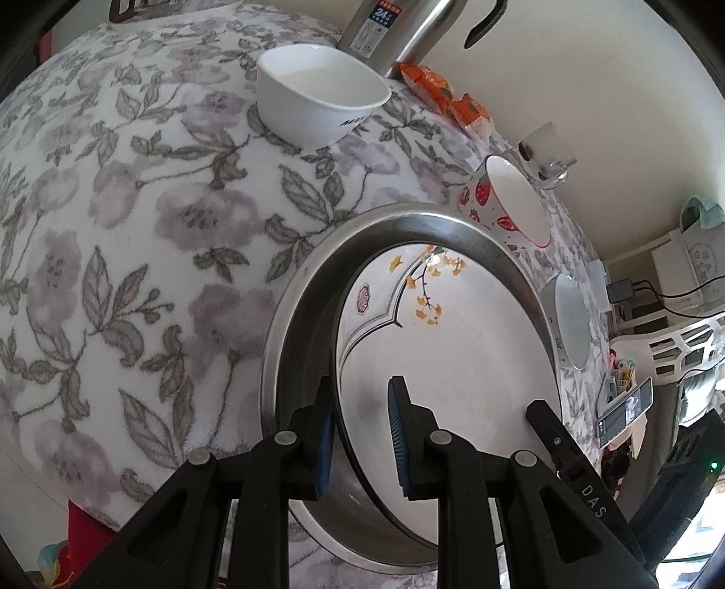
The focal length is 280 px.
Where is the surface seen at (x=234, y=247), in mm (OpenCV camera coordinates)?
(-85, -32, 173)

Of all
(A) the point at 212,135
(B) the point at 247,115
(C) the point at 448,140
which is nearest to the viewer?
(A) the point at 212,135

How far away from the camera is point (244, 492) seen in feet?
0.17

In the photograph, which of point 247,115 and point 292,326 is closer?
point 292,326

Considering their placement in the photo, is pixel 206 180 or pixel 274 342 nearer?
pixel 274 342

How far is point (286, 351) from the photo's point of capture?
0.11 m

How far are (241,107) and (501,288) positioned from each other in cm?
27.6

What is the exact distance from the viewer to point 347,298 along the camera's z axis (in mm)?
129

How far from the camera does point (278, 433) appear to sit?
0.07 metres

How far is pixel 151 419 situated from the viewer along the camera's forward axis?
11.9 cm

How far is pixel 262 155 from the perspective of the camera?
0.20 m

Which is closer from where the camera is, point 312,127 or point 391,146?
point 312,127

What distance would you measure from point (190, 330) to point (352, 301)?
0.331 ft

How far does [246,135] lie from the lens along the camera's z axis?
201mm

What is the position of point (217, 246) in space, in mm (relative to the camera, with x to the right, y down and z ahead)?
(-95, -33, 168)

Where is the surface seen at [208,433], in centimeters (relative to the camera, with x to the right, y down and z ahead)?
(-9.0, 8.0, 13.3)

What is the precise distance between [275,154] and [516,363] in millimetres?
254

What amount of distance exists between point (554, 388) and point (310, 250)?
0.718 feet

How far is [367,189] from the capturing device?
9.37 inches

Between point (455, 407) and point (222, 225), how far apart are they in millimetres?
194

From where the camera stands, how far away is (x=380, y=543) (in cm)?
10.0

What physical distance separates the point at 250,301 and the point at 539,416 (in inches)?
8.32

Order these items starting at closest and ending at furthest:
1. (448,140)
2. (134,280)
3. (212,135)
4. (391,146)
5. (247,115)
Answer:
(134,280)
(212,135)
(247,115)
(391,146)
(448,140)
